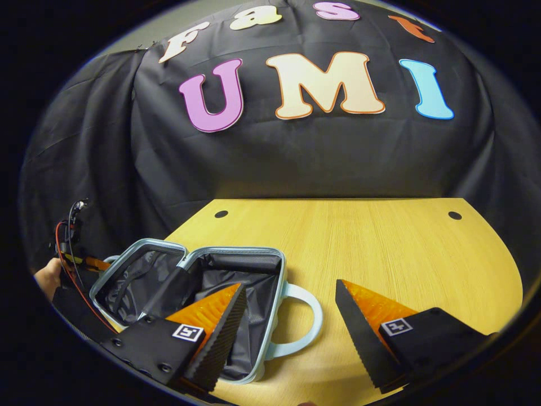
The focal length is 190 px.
The spot at (307,230) to the wooden table @ (378,248), how far? Round it. If it isn't there, say "n/a".

8 in

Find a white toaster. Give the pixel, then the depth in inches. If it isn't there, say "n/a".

n/a

In terms of distance to the camera, which is greater: the spot at (358,229) or the spot at (174,200)?

The spot at (174,200)

How far back from the lens is the small pale-blue suitcase @ (191,282)? Round it. If it isn't there, say "n/a".

13 in

Give the depth of the spot at (294,322) relative to the camera. Round it.

10 in

